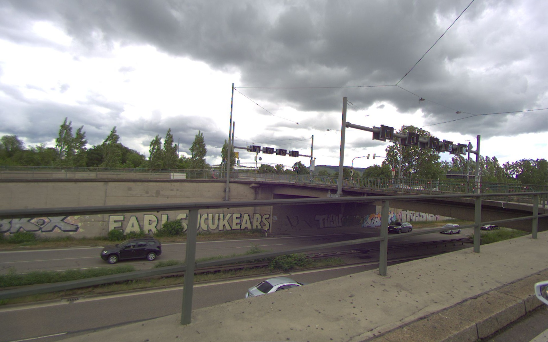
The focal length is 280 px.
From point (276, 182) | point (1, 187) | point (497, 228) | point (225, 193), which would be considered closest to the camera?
point (1, 187)

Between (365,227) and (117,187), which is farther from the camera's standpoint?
(365,227)

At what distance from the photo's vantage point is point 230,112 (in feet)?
115

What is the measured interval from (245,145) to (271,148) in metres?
5.71

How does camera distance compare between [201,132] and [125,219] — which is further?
[201,132]

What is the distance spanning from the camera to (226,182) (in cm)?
3498

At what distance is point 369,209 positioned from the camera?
49.1 metres

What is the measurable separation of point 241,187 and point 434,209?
2296 cm

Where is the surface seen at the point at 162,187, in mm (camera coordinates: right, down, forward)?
(-12825, 1537, 31648)

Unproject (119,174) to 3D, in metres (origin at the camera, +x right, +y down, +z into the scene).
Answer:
(-19.57, 0.22, 35.12)

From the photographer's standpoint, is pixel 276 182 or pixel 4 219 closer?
pixel 4 219

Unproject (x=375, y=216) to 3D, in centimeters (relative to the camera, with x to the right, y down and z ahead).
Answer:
(1786, 744, 5054)

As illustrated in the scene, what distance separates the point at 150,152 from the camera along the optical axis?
41555 mm

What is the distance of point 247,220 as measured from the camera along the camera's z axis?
121ft

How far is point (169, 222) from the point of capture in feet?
103

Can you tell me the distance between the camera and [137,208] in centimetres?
3029

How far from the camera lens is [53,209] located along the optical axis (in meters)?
26.7

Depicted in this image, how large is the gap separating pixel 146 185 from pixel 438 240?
3444cm

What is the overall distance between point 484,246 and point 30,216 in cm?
4940

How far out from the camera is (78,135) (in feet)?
138

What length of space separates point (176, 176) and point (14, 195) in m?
14.1

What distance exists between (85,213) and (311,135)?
46.9 meters

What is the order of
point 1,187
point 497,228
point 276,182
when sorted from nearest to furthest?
point 1,187, point 276,182, point 497,228
